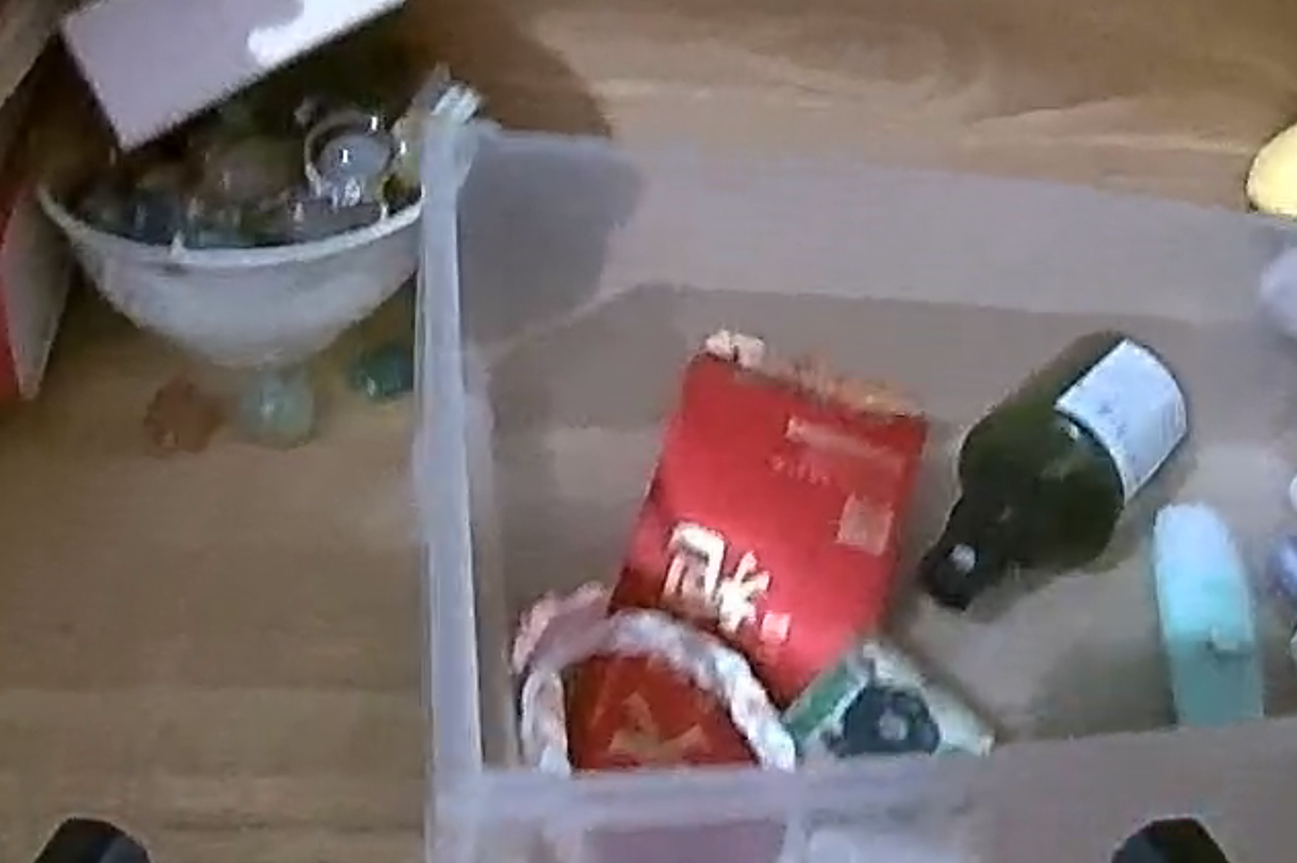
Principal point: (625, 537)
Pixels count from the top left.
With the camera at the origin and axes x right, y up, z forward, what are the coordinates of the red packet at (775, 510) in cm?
(3.0, -0.4, 26.4)
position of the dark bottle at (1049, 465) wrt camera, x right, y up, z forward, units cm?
(9.2, 0.6, 26.9)
